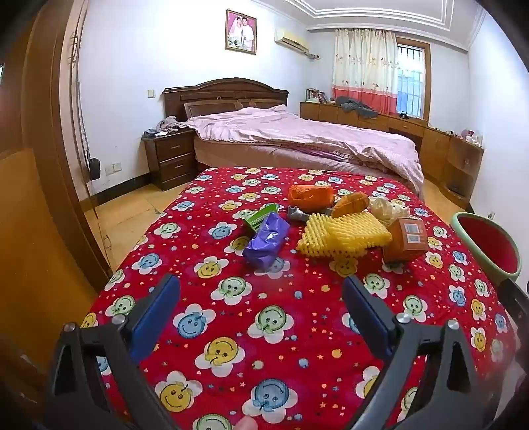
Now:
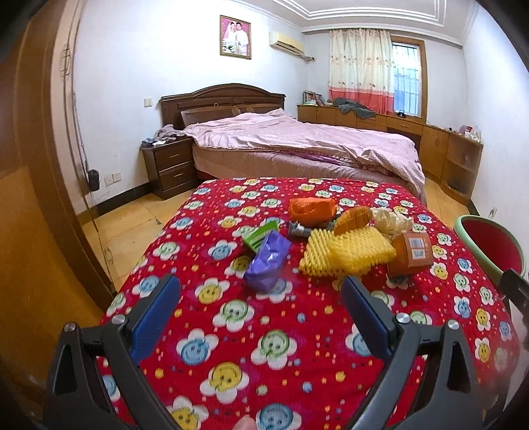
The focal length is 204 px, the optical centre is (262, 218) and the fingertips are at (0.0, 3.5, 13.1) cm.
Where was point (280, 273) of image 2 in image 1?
[279, 252]
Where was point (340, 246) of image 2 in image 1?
[337, 227]
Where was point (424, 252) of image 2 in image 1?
[419, 237]
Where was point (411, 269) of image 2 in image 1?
[406, 253]
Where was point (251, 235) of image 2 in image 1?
[251, 217]
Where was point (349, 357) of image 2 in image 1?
[346, 335]
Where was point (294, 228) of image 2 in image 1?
[293, 211]
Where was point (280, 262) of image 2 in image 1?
[279, 242]
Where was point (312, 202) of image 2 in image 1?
[311, 189]
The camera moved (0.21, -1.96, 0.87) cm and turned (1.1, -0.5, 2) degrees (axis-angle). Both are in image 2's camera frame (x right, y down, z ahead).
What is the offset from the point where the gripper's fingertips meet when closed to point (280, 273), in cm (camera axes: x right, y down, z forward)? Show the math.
Same point in image 1: (279, 252)
Lens distortion: small
Without the rotation = (279, 252) rotated by (-1.1, 0.5, -2) degrees = (282, 255)
Disparity in y = 255 - 273 = -18 px
Pixels from centre = 255 - 218 = 37 px
Depth = (focal length · move down - pixels from centre · move ahead) / disparity = (204 · (-1.96) - 37 · 0.87) / (-18) = (-399.84 - 32.19) / (-18) = -432.03 / (-18) = 24.0 cm
Right of the camera ≈ 2.2 cm
Down from the camera ≈ 6.6 cm
Offset = (right, down, depth) - fingertips = (2.2, 6.6, 24.0) - (0.0, 3.5, 13.1) = (2.2, 3.1, 10.9) cm
Between the fingers? no
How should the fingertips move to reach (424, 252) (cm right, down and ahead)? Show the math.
Same point in image 1: (419, 237)
Lens distortion: too large to triangulate
Depth ≈ 18.1 cm
Right of the camera ≈ 19.1 cm
Down from the camera ≈ 4.0 cm
Offset = (right, down, depth) - fingertips = (19.1, 4.0, 18.1) - (0.0, 3.5, 13.1) = (19.1, 0.5, 5.0) cm
Between the fingers? no
